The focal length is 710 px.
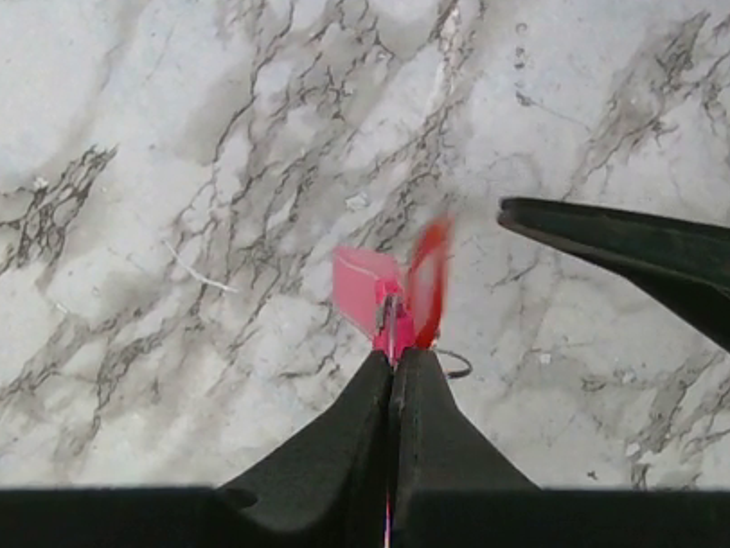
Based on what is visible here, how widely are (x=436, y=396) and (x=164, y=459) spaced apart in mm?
268

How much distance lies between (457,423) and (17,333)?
0.302 metres

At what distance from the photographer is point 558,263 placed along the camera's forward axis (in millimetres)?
353

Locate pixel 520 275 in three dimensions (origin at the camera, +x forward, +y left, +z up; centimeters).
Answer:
(35.3, -7.9, -0.1)

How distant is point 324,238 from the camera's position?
34.9cm

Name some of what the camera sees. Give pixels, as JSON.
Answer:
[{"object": "keyring", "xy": [367, 279]}]

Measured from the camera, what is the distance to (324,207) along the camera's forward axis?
0.349 m

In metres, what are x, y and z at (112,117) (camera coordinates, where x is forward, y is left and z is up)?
(0.345, 0.119, 0.074)

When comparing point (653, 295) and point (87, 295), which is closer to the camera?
point (653, 295)

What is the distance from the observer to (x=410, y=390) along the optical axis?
11.6 cm

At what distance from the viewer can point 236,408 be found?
349 millimetres

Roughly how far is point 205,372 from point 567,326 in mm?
181

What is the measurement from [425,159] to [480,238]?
48 mm

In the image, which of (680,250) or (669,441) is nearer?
(680,250)

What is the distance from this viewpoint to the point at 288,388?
34.9 centimetres

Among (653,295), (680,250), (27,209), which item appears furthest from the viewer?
(27,209)

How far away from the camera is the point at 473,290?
352mm

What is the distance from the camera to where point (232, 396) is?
0.349 metres
